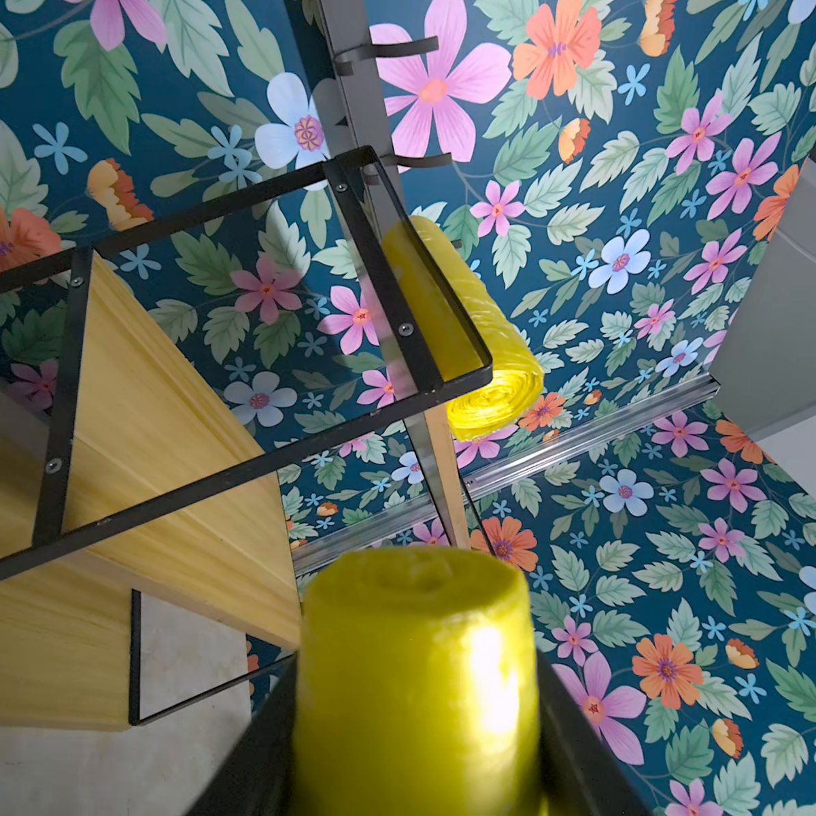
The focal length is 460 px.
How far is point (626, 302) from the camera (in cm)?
67.3
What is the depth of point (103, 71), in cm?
33.1
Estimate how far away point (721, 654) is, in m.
0.659
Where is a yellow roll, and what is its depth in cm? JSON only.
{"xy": [417, 681], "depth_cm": 6.3}
